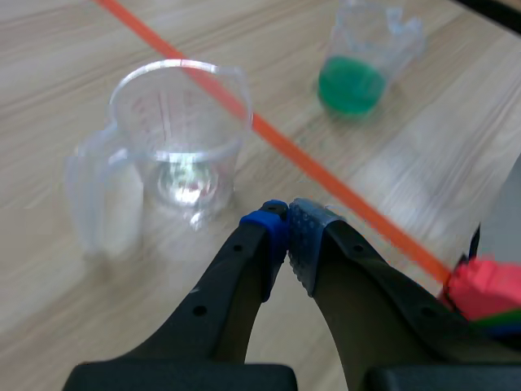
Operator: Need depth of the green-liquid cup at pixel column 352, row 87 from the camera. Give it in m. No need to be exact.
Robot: 0.34 metres
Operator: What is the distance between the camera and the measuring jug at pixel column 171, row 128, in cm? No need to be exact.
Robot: 27 centimetres
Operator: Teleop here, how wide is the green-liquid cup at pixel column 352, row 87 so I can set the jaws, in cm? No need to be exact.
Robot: 7 centimetres
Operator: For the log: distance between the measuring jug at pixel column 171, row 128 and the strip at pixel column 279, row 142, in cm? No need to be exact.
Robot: 11 centimetres
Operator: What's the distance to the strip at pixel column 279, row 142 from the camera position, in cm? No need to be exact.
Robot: 33 centimetres
